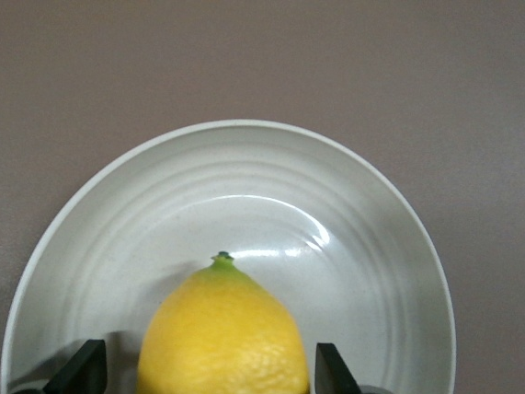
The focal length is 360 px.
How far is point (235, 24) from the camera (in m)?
0.19
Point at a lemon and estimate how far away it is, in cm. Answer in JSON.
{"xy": [223, 373], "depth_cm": 10.8}
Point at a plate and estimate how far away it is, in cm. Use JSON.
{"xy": [309, 220], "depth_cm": 17.7}
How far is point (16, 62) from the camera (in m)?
0.16
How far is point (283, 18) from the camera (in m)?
0.20
